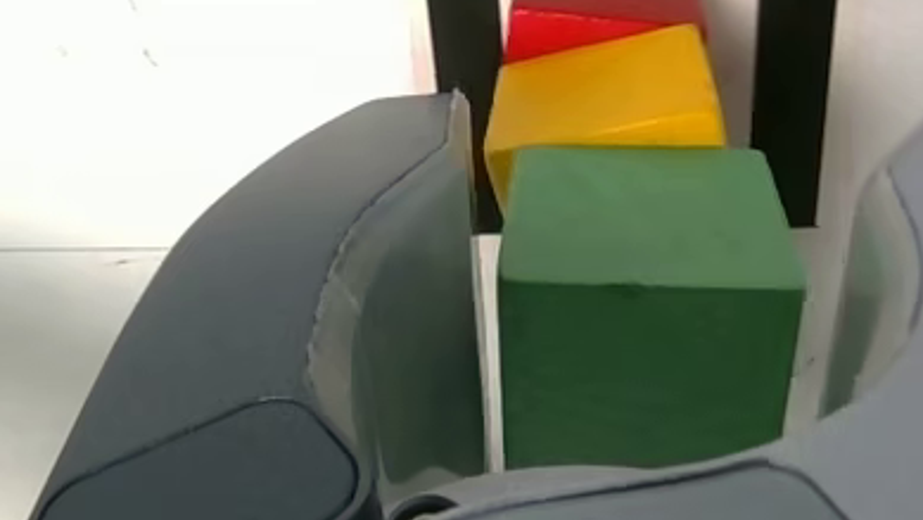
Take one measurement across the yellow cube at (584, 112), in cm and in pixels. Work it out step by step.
Real size ≈ 4.0 cm
Edge pixels: (486, 138), (709, 80)
Size in the image = √((709 − 486)² + (138 − 80)²) = 230 px
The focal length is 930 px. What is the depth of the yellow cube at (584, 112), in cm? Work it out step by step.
Depth = focal length × real size ÷ size in the image = 930 × 4.0 ÷ 230 = 16.2 cm
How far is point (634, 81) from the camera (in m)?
0.167
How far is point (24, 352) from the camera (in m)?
0.307
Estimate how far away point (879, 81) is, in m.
0.226
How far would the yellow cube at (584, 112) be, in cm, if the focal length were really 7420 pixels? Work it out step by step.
Depth = focal length × real size ÷ size in the image = 7420 × 4.0 ÷ 230 = 129.0 cm
